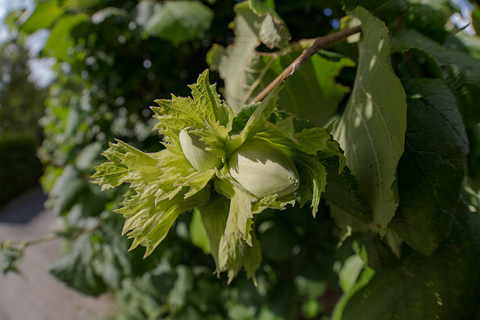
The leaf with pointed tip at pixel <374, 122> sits 10cm from the camera.
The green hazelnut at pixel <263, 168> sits 9cm from the camera.
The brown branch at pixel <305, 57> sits 10cm from the camera.
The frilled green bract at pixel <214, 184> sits 10cm from the camera.
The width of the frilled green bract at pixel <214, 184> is 5cm.
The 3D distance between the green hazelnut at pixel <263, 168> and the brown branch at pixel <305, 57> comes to 4cm.
